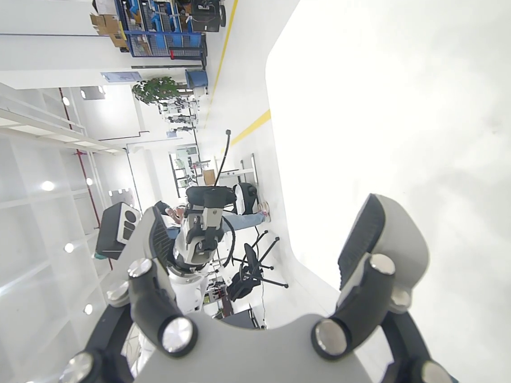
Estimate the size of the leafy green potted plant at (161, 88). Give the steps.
Actual span ≈ 109.4 cm
Edges: (134, 95), (177, 85)
Span in pixels = √((177 − 134)² + (95 − 85)²) = 44 px
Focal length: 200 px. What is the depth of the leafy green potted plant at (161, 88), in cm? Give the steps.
Depth = focal length × actual span / span in pixels = 200 × 109.4 / 44 = 497.3 cm
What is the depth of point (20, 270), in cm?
364.6
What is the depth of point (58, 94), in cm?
559.1
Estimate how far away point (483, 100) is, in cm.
17.5
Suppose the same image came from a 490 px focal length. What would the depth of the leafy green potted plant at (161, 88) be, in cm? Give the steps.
Depth = focal length × actual span / span in pixels = 490 × 109.4 / 44 = 1218.3 cm
